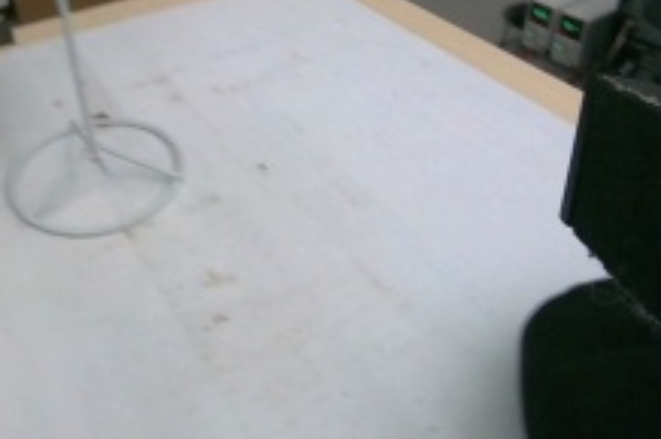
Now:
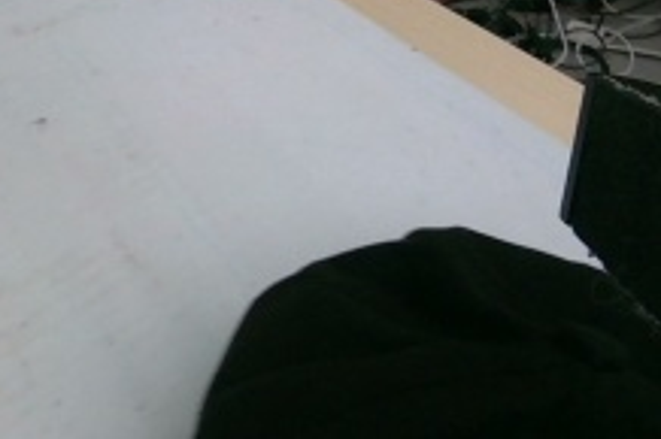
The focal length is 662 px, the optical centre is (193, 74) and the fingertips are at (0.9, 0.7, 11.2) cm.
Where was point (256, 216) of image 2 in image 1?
[478, 255]
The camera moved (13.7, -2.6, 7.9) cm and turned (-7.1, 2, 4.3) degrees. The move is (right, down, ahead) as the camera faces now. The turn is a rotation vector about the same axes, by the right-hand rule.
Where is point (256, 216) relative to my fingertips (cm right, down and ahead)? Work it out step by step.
Match in image 1: (478, 255)
Lens distortion: small
With the camera's turn undone = (478, 255) rotated by (7.1, -2, -4.3) degrees = (454, 147)
Shift in x = 454 - 256 = 198 px
Pixels from centre = 454 - 193 = 261 px
Depth = (focal length * move right - pixels from centre * move ahead) / shift = (662 * 13.7 - 261 * 7.9) / 198 = (9069.4 - 2061.9) / 198 = 7007.5 / 198 = 35.4 cm
Right of the camera = (x - centre x) * depth / focal length = (256 - 193) * 35.4 / 662 = 3.4 cm
Down from the camera = (y - centre y) * depth / focal length = (216 - 74) * 35.4 / 662 = 7.6 cm
From the fingertips = (right, down, depth) - fingertips = (3.4, 7.6, 35.4) - (0.9, 0.7, 11.2) = (2.5, 6.9, 24.2) cm
Between the fingers? no
